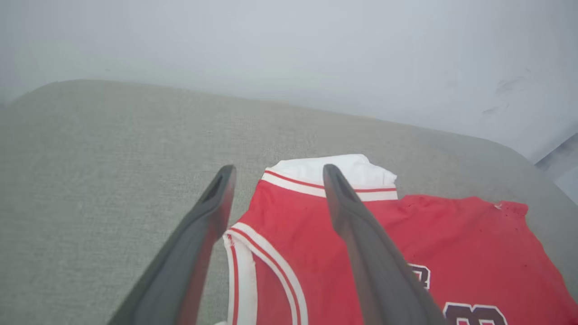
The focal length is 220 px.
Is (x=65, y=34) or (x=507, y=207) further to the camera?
(x=65, y=34)

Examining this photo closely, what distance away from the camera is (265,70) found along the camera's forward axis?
1.845 feet

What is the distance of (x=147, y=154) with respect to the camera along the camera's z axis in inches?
10.88

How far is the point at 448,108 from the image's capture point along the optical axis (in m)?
0.688

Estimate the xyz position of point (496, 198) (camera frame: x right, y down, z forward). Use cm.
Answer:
(35.5, 7.9, 36.4)

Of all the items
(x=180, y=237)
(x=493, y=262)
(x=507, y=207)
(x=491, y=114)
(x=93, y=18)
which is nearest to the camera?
(x=180, y=237)

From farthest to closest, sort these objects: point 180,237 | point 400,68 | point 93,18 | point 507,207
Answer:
point 400,68, point 93,18, point 507,207, point 180,237

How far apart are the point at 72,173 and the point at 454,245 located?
0.459m

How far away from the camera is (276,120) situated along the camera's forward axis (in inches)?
15.65

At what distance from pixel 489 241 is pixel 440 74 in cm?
49.5

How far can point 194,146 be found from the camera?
30.2 cm

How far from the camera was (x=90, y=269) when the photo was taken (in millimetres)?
176

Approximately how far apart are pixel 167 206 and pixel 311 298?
0.551 feet

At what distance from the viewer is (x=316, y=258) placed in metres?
0.219

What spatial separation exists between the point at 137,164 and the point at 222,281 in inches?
6.76

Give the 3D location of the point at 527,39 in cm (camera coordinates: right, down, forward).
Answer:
(65.1, -30.6, 56.1)

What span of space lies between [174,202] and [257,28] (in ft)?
1.412

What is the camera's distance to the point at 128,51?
50.9cm

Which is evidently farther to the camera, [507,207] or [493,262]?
[507,207]

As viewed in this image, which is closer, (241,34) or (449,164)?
(449,164)

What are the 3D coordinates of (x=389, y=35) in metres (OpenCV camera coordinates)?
(0.248, -0.284, 0.535)

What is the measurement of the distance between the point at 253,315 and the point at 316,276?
65 mm

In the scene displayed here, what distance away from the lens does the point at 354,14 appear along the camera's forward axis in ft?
1.632
